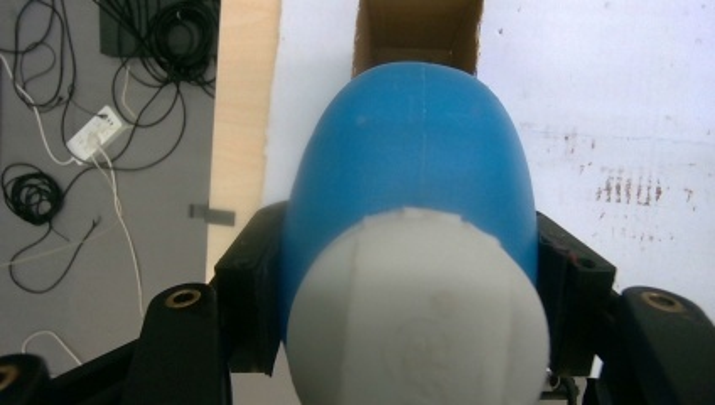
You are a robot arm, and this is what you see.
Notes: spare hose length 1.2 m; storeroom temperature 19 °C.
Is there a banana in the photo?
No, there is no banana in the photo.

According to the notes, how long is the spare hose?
The spare hose is 1.2 m long.

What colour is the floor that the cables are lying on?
The cables are lying on a grey floor.

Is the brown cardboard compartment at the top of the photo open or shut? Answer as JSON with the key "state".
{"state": "open"}

Camera-wise, the spot at pixel (x=658, y=314) or the spot at pixel (x=68, y=157), which is closer?
That would be the spot at pixel (x=658, y=314).

Please estimate how far the white cap at pixel (x=413, y=326) lies from the spot at pixel (x=161, y=210).
It's about 4.4 ft.

Which one's nearer, the white cap at pixel (x=413, y=326) or the spot at pixel (x=21, y=34)?
Should be the white cap at pixel (x=413, y=326).

